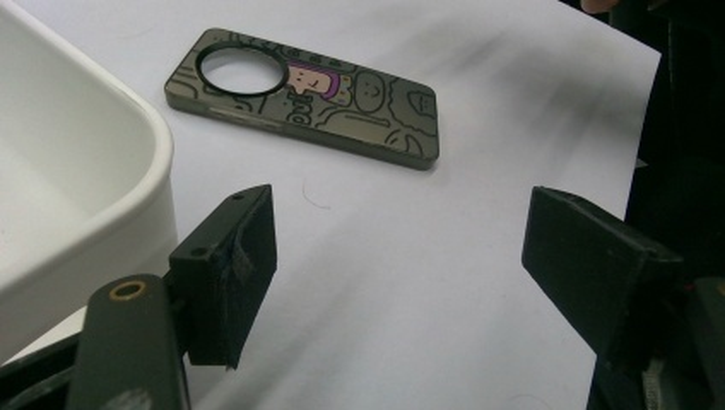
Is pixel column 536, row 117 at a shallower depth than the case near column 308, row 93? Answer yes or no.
No
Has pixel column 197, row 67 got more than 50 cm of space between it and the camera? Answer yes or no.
No
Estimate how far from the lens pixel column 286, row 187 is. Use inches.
That's 7.9 in.
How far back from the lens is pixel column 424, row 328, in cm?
Approximately 17.1 cm.
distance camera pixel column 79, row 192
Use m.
Depth: 0.146 m.
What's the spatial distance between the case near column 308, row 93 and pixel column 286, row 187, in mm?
70 mm or so.
